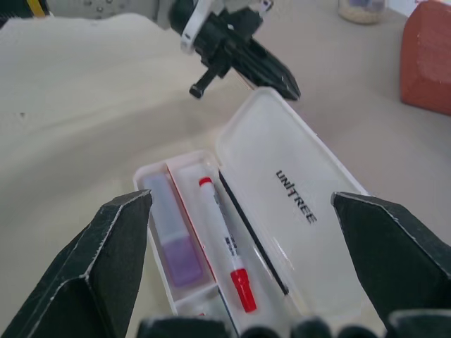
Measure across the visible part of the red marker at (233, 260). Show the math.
Real size ≈ 12.9 cm
Edge pixels: (201, 178), (252, 310)
Size in pixels = √((252 - 201)² + (310 - 178)²) = 142 px
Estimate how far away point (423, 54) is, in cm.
36.8
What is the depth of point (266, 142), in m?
0.259
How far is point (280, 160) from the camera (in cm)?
24.6
